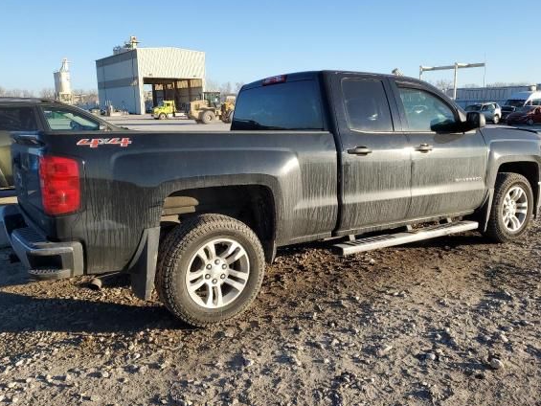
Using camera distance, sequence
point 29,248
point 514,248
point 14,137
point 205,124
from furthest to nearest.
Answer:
point 205,124, point 514,248, point 14,137, point 29,248

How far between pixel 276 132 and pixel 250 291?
130 cm

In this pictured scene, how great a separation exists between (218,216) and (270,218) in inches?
19.4

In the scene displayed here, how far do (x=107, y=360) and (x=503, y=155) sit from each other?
4.67 metres

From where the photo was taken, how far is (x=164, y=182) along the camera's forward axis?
10.9 feet

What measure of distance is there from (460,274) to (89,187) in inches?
141

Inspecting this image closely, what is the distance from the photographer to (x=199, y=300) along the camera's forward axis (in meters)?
3.58

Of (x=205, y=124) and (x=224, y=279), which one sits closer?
(x=224, y=279)

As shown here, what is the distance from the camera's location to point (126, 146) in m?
3.21

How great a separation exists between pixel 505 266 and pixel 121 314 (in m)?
3.84

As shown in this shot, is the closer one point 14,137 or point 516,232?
point 14,137

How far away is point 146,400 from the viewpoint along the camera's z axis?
273cm

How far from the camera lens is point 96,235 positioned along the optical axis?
3.20 metres

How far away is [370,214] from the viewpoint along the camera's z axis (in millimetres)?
4334

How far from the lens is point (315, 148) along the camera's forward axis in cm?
393

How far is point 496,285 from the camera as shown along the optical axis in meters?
4.34

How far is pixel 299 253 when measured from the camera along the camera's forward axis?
5.46 metres

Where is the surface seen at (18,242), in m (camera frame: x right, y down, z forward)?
(-1.79, 0.28, 3.37)

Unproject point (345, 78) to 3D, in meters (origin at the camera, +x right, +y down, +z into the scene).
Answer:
(0.70, -1.16, 4.38)

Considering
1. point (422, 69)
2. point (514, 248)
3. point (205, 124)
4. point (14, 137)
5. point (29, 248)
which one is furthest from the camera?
point (422, 69)

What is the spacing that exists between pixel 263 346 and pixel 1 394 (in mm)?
1639

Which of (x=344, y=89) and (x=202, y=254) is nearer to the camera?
(x=202, y=254)

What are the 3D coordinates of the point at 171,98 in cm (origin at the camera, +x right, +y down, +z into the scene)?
(-1590, -1692, 7597)
